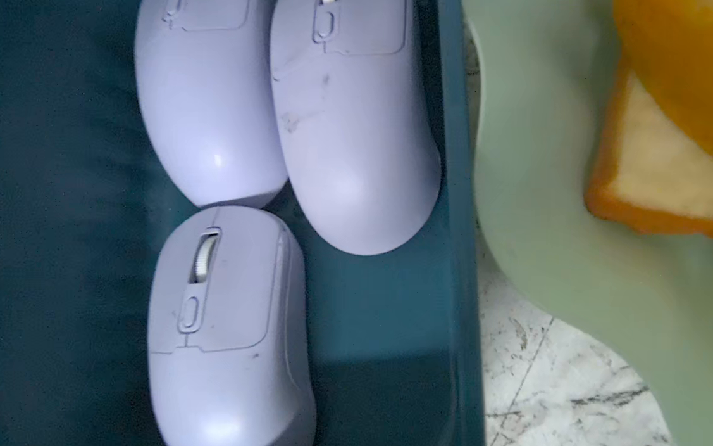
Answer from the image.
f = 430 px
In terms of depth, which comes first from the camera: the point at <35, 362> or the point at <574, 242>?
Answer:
The point at <574, 242>
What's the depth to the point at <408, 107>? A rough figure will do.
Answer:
~15 centimeters
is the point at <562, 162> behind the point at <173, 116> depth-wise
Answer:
Nope
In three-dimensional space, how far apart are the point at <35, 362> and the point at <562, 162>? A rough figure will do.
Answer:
~19 centimeters
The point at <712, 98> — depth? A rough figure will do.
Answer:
~9 centimeters
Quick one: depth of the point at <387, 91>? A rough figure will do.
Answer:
~14 centimeters
